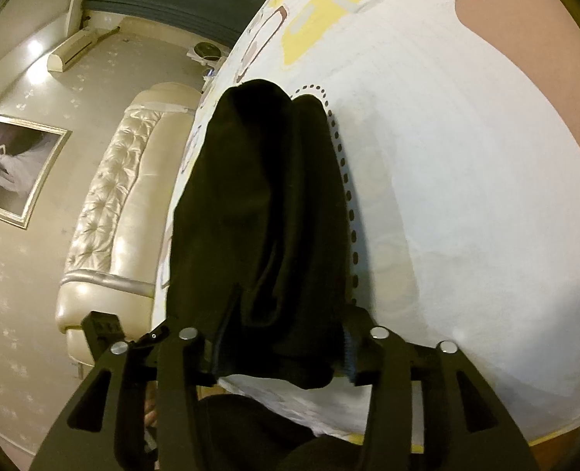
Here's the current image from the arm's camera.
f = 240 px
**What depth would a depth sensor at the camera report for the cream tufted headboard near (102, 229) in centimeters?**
94.6 centimetres

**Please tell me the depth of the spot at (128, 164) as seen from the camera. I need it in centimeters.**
113.4 centimetres

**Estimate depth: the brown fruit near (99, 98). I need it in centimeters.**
not in the image

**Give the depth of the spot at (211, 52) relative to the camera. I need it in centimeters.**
193.1 centimetres

